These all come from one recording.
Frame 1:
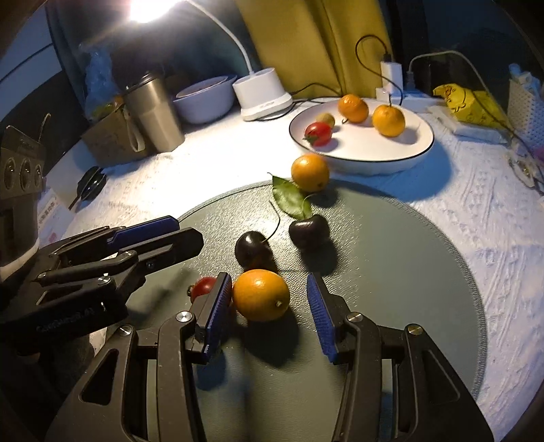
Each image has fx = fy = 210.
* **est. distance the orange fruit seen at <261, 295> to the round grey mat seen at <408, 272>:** 100mm
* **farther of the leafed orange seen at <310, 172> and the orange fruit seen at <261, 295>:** the leafed orange
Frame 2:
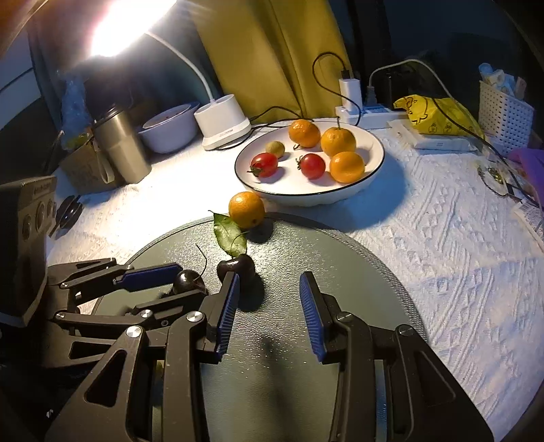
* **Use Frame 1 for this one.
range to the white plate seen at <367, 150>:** 209mm
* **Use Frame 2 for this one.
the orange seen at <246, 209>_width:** 32mm
